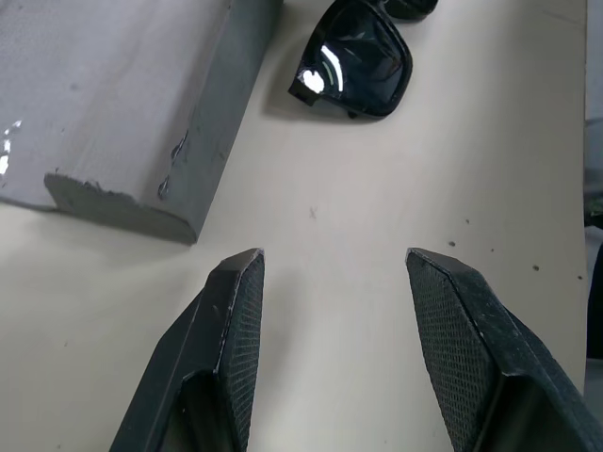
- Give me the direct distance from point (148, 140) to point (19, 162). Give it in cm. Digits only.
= 5.8
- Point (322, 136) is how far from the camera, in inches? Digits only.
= 6.9
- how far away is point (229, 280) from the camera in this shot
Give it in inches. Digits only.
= 3.0
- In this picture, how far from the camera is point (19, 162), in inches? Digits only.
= 6.4
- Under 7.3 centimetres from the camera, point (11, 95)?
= no
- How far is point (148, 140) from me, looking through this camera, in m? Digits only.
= 0.165
